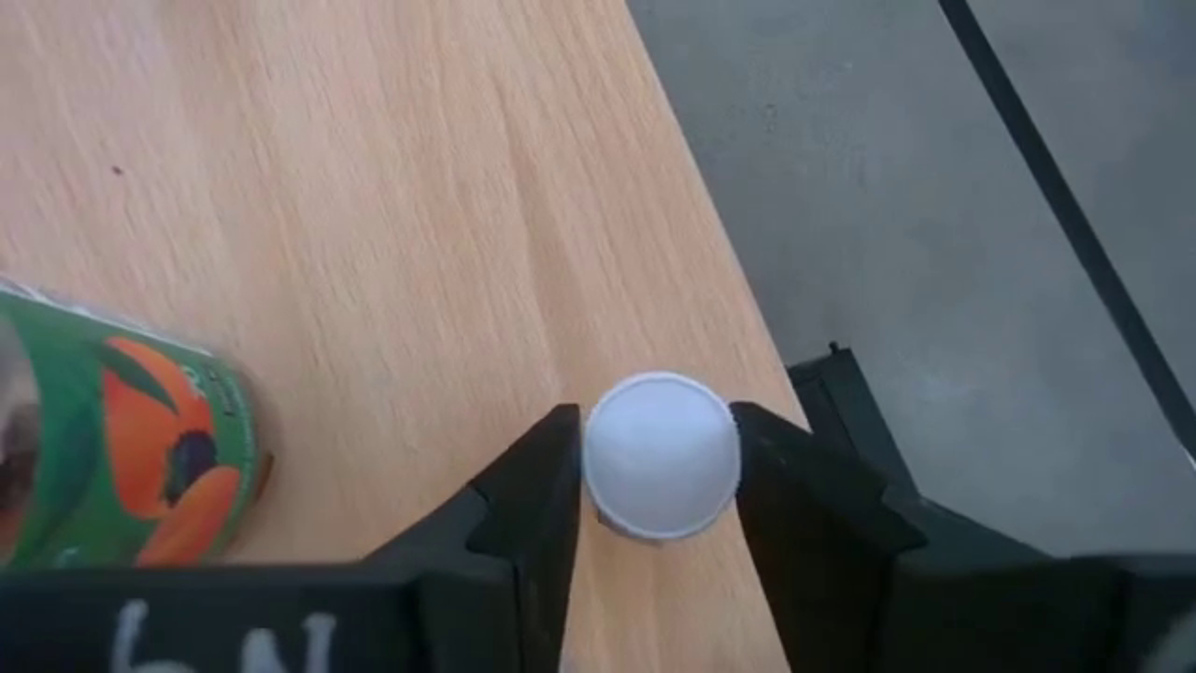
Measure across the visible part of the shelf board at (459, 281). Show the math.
True size ≈ 18.9 cm
Endpoints: (21, 281), (744, 281)
Size in the image = 744 − 21 = 723 px
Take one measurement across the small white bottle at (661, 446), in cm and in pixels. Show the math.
True size ≈ 2.7 cm
Endpoints: (661, 371), (661, 539)
Size in the image = 539 − 371 = 168 px
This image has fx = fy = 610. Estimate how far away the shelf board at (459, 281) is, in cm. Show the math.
Depth = focal length × true size / size in the image = 610 × 18.9 / 723 = 15.9 cm
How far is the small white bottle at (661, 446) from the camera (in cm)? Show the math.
Depth = focal length × true size / size in the image = 610 × 2.7 / 168 = 9.8 cm
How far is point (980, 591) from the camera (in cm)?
4.8
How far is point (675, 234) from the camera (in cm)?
17.5
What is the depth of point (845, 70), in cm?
119.0
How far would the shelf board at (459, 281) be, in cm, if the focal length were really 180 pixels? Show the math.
Depth = focal length × true size / size in the image = 180 × 18.9 / 723 = 4.7 cm
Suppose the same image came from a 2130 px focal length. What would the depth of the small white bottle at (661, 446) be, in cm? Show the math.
Depth = focal length × true size / size in the image = 2130 × 2.7 / 168 = 34.2 cm
